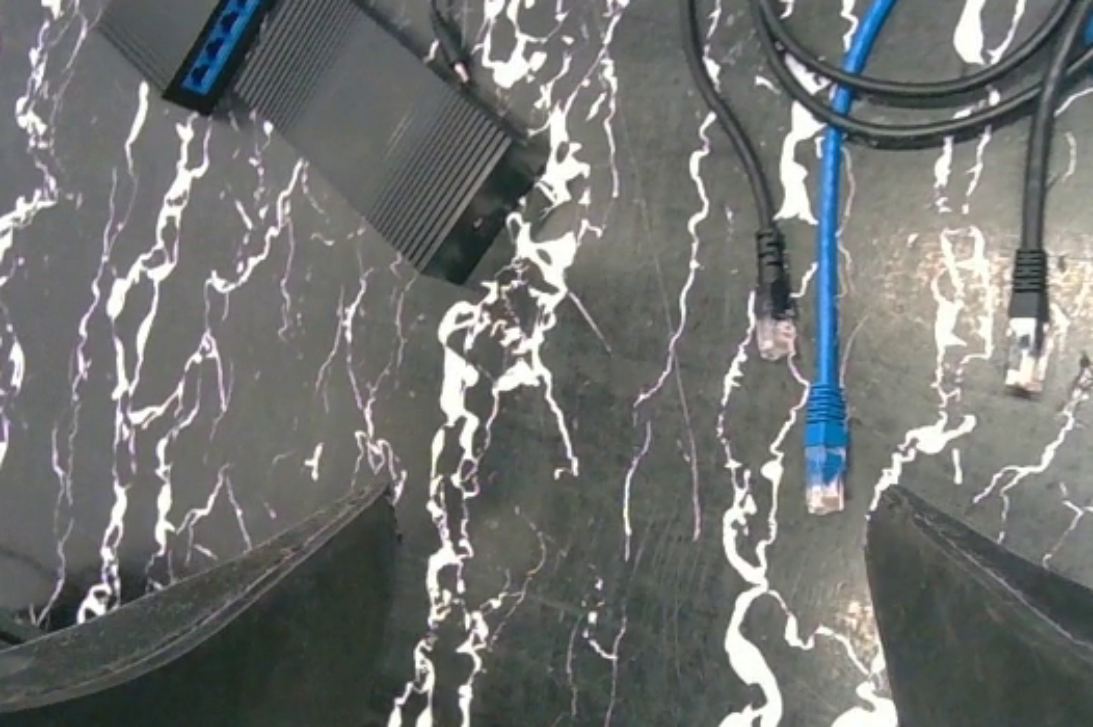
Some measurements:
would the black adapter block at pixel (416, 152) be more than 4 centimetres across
Yep.

